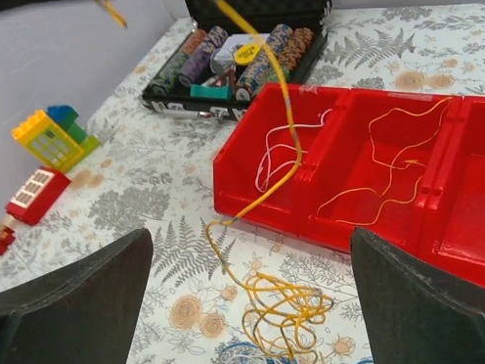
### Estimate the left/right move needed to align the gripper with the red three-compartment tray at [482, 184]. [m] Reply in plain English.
To line the gripper up with the red three-compartment tray, it needs to move 0.242 m to the right.

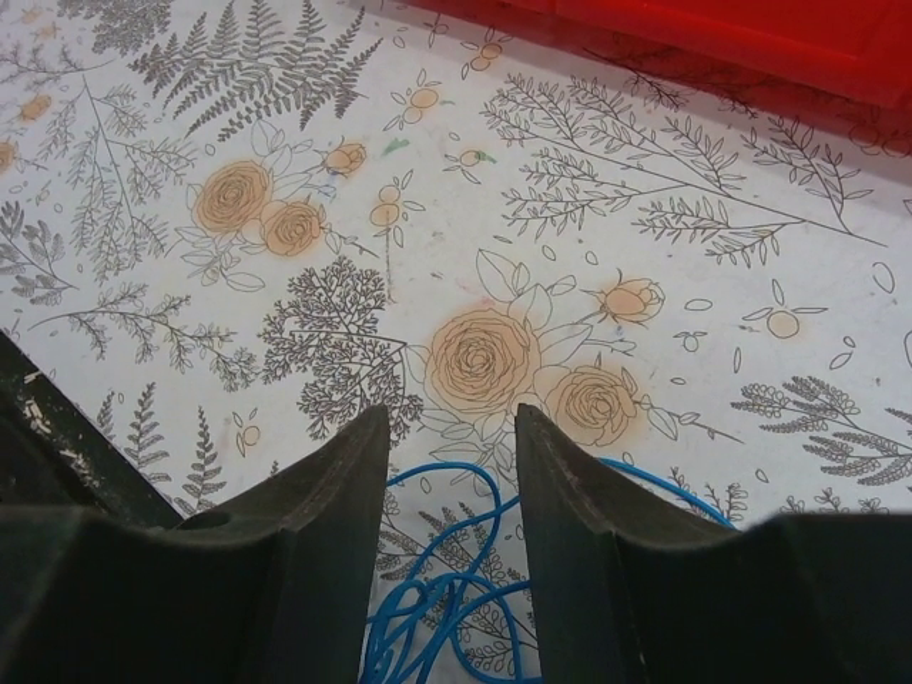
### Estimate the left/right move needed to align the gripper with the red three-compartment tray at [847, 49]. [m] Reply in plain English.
To line the gripper up with the red three-compartment tray, it needs to move 0.117 m to the right.

